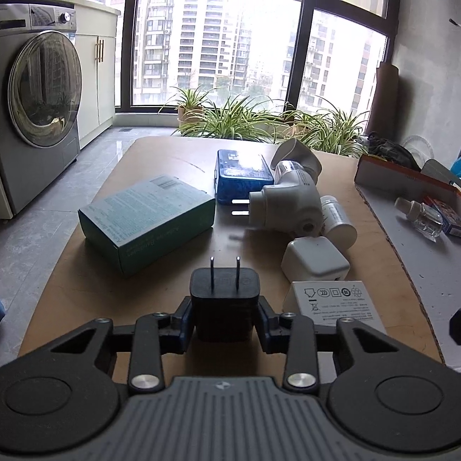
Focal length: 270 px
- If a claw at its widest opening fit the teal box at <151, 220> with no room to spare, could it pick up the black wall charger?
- yes
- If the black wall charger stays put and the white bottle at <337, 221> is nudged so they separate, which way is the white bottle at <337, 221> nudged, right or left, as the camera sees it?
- right
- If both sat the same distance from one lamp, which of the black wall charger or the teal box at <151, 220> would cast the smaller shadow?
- the black wall charger
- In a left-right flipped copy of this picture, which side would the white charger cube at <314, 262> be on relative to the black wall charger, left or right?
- left
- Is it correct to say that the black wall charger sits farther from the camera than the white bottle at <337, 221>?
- no
